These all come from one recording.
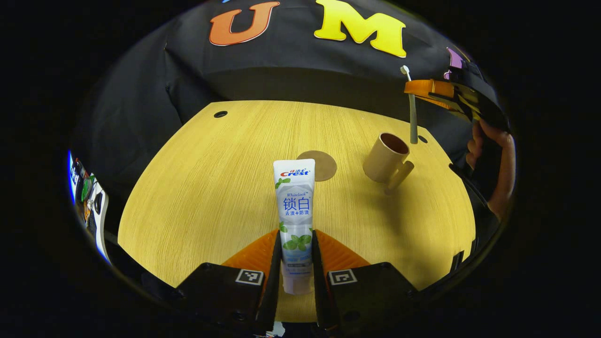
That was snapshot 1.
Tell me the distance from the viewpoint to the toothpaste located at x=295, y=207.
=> Approximately 0.123 meters.
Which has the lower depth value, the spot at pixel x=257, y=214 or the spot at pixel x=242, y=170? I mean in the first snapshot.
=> The spot at pixel x=257, y=214.
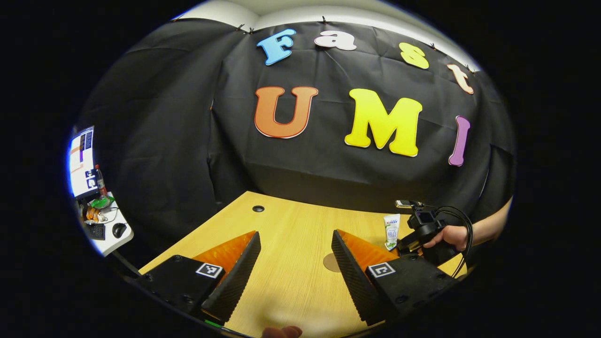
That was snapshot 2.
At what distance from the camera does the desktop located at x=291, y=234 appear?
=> Approximately 0.488 meters.
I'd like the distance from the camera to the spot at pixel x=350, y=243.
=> Approximately 0.114 meters.
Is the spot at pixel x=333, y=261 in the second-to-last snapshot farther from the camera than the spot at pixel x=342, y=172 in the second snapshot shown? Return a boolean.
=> False
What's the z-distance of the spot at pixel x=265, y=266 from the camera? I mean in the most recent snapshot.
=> Approximately 0.333 meters.
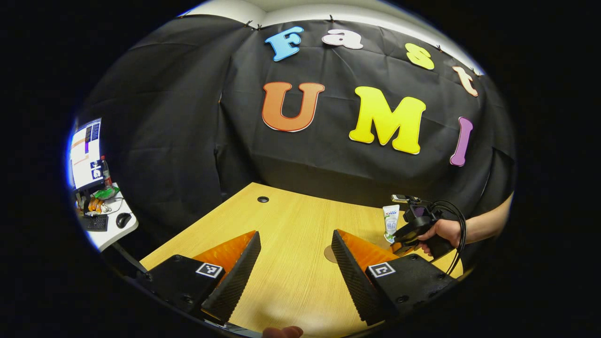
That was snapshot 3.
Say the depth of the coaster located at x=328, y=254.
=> Approximately 0.396 meters.
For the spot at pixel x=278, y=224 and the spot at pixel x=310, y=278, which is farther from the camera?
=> The spot at pixel x=278, y=224.
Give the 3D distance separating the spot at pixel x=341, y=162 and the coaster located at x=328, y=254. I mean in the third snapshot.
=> Approximately 0.447 meters.
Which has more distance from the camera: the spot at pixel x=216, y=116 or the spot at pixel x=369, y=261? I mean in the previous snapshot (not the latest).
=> The spot at pixel x=216, y=116.
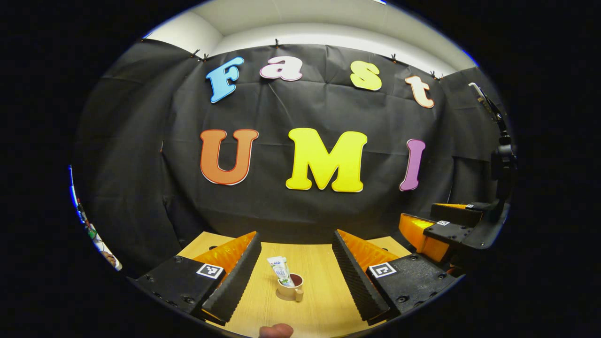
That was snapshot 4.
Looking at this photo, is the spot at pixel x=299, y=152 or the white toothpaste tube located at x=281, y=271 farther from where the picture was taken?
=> The spot at pixel x=299, y=152.
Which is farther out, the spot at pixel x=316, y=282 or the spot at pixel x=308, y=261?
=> The spot at pixel x=308, y=261.
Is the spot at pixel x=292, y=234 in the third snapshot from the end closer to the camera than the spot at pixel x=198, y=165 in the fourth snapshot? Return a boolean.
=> True
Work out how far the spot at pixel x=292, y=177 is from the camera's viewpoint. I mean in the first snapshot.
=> Approximately 0.126 meters.
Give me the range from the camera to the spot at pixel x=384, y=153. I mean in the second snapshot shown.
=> Approximately 0.588 meters.
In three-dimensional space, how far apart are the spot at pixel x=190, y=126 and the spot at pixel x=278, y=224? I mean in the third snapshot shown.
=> Approximately 0.668 meters.
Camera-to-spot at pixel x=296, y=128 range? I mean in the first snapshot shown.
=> Approximately 0.432 meters.
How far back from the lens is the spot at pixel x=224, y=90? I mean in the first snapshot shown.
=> Approximately 0.497 meters.
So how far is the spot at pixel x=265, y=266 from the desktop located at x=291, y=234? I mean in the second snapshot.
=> Approximately 0.174 meters.
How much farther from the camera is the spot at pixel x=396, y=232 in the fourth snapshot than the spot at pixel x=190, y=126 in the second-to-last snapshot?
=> 0.166 meters.
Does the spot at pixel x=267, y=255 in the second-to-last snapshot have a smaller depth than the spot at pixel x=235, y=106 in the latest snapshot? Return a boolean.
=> True
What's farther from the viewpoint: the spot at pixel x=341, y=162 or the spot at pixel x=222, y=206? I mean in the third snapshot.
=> The spot at pixel x=341, y=162.
